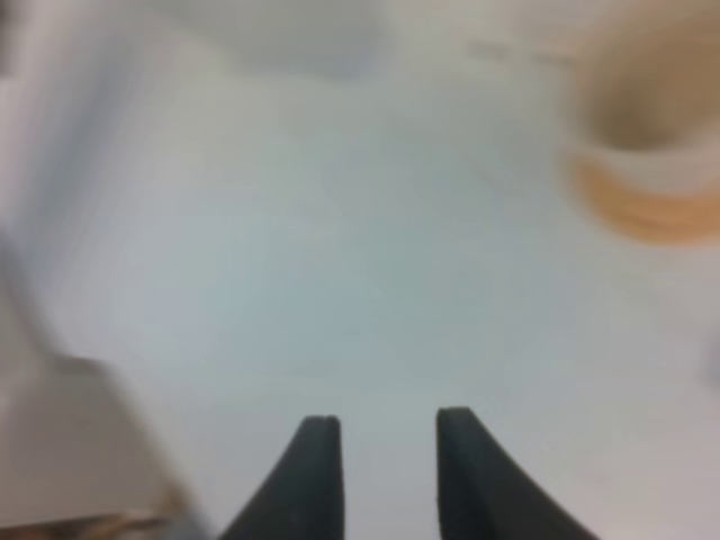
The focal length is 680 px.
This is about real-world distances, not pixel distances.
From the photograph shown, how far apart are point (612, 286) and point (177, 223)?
25.9 centimetres

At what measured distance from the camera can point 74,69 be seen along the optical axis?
519 millimetres

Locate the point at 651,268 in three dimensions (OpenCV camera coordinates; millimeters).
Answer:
(99, -2, 230)

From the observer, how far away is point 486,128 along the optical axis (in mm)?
281

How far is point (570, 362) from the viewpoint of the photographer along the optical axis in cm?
24.2

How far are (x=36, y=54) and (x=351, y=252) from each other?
1.316ft

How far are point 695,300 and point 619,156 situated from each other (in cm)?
5.9

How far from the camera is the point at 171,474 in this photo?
14.27 inches

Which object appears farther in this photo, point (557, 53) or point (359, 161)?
point (359, 161)

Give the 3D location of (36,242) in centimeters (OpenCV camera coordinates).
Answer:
(-23.7, -2.4, 50.6)

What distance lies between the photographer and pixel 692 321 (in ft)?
0.724

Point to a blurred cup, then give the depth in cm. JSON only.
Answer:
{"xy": [658, 134], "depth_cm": 24.0}

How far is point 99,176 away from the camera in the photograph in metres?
0.470

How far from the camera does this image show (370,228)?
0.309 meters

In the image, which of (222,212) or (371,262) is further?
(222,212)

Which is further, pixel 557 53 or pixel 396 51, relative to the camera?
pixel 396 51

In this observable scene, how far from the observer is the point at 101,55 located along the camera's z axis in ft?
1.630

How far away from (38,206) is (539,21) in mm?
396
